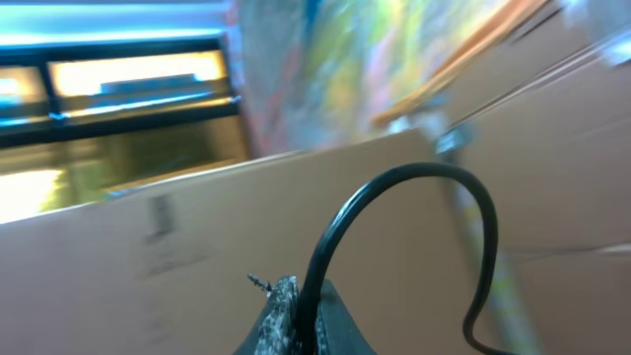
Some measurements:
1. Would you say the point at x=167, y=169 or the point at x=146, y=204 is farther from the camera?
the point at x=167, y=169
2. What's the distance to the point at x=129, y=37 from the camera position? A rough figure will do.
2.2 metres
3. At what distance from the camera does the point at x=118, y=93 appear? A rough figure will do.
2.3 metres
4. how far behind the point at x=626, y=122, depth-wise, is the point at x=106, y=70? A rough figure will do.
1.8 metres
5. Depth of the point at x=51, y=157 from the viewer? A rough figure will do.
2.1 metres
